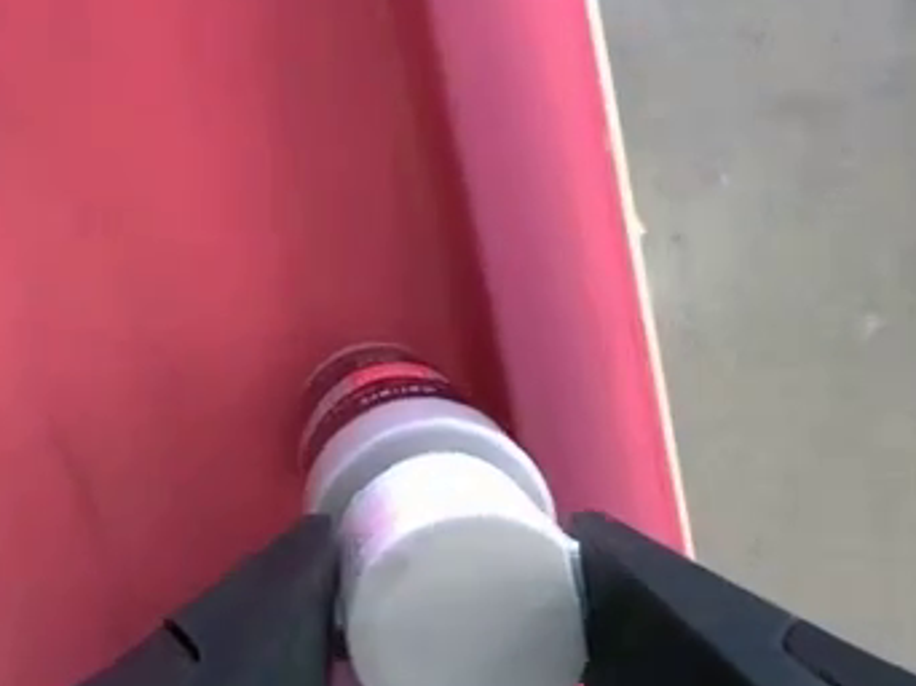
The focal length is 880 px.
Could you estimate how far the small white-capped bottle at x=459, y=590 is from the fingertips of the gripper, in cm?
2 centimeters

